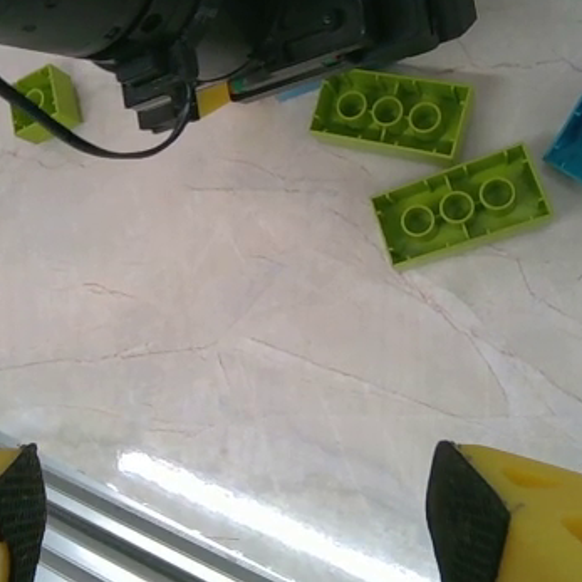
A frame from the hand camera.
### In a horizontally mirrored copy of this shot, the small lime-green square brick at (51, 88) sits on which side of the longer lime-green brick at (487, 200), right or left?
right

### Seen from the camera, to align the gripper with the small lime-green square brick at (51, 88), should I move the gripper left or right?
left

